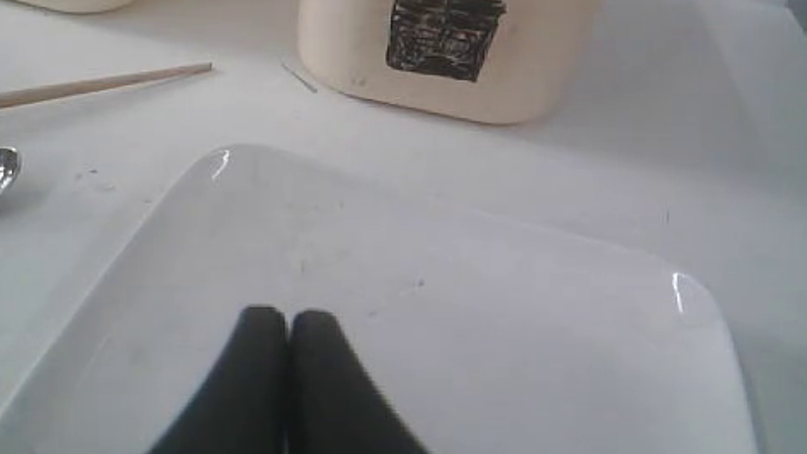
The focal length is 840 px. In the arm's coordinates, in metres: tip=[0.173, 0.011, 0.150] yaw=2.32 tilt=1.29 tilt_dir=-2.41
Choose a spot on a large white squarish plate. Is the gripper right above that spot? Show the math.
Large white squarish plate: at (512, 314)
Going straight down, the gripper lands: below the image
Gap right in the image ≈ 0.109 m
Gap up in the image ≈ 0.166 m
Image right, in the arm's axes = (cos(yaw), sin(yaw)) = (cos(2.32), sin(2.32)) = (-0.681, 0.732)
Image up, in the arm's axes = (-sin(yaw), cos(yaw)) = (-0.732, -0.681)
Move = gap right × image right + gap up × image up = 0.109 × (-0.681, 0.732) + 0.166 × (-0.732, -0.681) = (-0.196, -0.033) m
New position = tip + move = (0.173, 0.011) + (-0.196, -0.033) = (-0.023, -0.022) m
Distance to move = √((-0.196)² + (-0.033)²) = 0.199 m
Lined up (within 0.02 m)? 0.199 ≥ 0.02, so no
